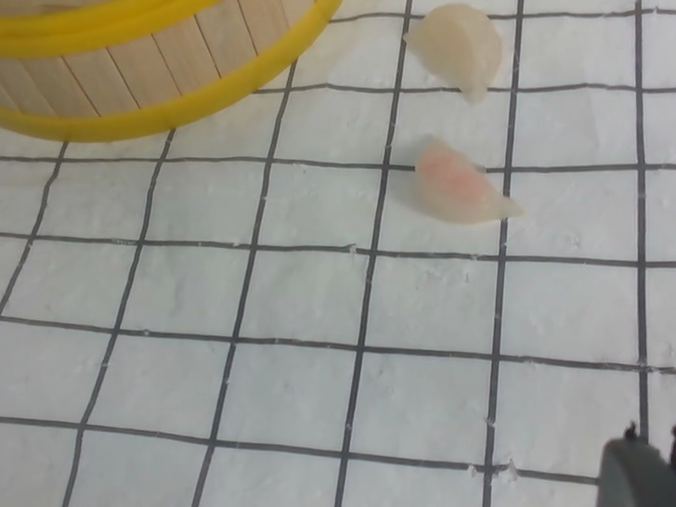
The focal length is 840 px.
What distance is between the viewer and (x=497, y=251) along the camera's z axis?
12.17 inches

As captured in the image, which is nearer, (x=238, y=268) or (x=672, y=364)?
(x=672, y=364)

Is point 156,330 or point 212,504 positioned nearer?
point 212,504

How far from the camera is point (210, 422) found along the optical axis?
294mm

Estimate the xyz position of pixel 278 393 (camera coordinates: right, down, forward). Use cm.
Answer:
(-2.1, 5.0, 29.6)

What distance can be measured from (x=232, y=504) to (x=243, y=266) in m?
0.092

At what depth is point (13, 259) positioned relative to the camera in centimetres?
34.4

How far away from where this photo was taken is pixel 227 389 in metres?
0.300

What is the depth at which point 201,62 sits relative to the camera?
0.345 metres

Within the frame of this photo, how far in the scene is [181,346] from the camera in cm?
31.2

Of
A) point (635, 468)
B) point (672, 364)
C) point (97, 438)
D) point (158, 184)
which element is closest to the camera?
point (635, 468)

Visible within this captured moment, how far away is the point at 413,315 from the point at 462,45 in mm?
125

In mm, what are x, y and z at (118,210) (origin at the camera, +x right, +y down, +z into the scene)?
(-91, -18, 349)

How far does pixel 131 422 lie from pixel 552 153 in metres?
0.187

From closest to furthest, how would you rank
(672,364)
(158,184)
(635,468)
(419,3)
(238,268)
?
(635,468) < (672,364) < (238,268) < (158,184) < (419,3)

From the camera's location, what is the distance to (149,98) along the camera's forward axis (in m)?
0.352

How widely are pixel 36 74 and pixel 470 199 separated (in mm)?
177

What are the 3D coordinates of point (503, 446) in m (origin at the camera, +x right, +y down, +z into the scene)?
(0.054, 0.063, 0.272)

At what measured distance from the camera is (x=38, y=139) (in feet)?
1.239

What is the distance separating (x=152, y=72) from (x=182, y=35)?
0.067ft

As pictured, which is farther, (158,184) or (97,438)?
(158,184)

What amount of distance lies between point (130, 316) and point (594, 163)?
186mm

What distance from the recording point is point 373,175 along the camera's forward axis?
1.103 ft
